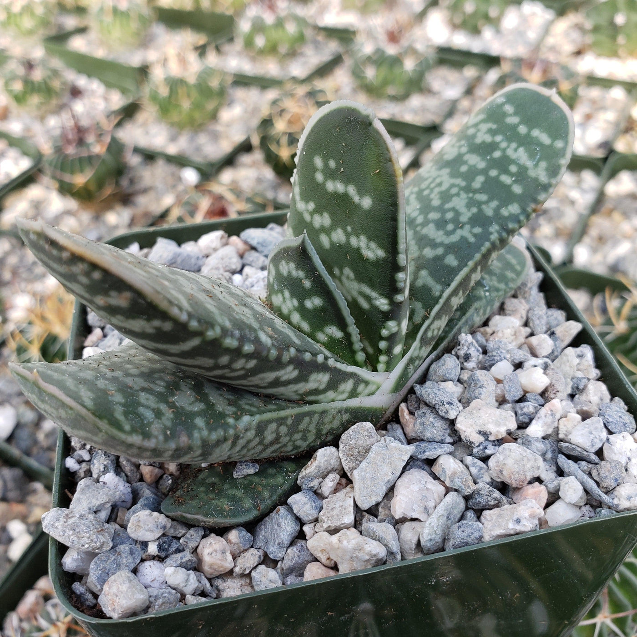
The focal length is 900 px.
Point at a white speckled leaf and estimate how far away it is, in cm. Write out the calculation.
Location: (177, 412)
Opposite edges: (22, 388), (378, 417)
Size in the image = sqrt((378 - 22)^2 + (417 - 388)^2) = 357 px
Physical size ≈ 5.4 cm
Distance from the camera = focal length * physical size / size in the image = 900 * 5.4 / 357 = 13.6 cm
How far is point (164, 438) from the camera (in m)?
0.131
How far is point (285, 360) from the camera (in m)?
0.140
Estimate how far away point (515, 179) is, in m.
0.160
